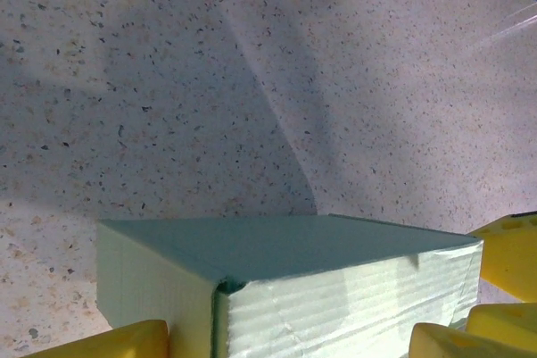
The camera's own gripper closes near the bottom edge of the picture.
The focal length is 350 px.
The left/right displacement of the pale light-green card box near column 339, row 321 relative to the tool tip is 14 millimetres right.
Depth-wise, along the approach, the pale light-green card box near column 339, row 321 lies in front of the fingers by 8 millimetres.
